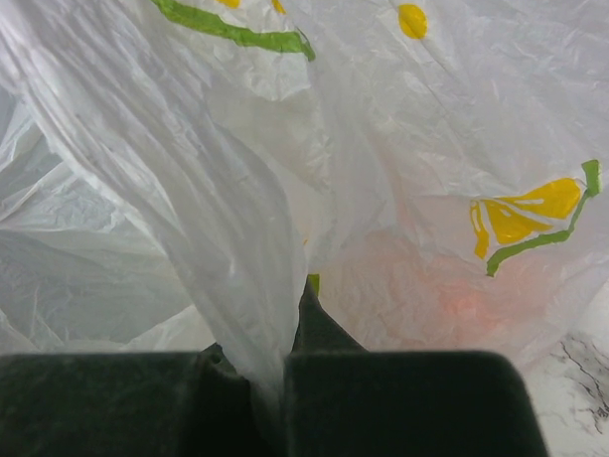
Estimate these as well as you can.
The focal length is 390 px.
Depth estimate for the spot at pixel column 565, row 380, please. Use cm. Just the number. 22.1
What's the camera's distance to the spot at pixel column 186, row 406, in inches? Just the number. 1.3
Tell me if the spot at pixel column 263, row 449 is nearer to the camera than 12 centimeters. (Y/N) Y
